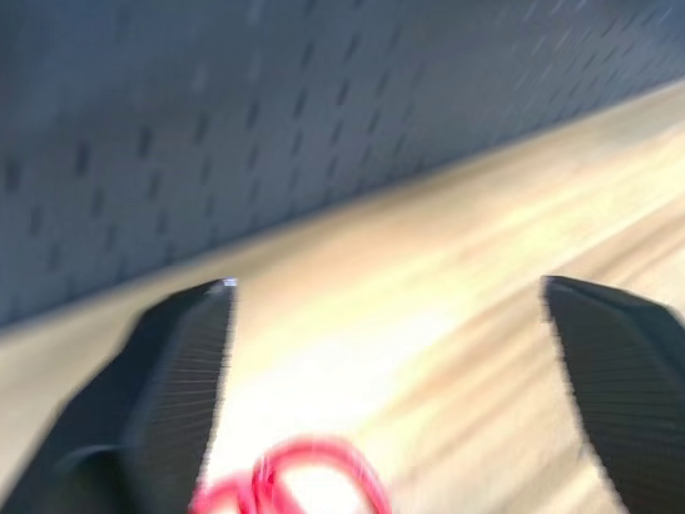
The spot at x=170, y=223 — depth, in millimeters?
roughly 258 millimeters
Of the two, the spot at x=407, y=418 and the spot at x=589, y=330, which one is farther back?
the spot at x=407, y=418
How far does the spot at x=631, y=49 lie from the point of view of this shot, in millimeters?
roughly 380 millimeters
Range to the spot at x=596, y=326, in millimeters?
roughly 85 millimeters
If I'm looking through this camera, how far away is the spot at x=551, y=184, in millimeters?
roughly 349 millimeters
